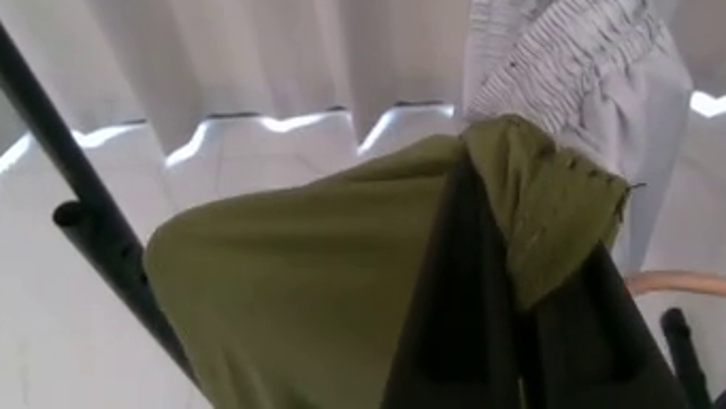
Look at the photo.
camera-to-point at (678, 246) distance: 1.3 meters
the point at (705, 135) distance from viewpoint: 1.5 meters
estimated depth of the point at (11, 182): 1.6 meters
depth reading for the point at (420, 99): 1.5 meters
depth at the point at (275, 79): 1.4 meters
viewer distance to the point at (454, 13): 1.3 meters
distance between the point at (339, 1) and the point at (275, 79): 0.3 meters
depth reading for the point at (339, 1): 1.2 meters
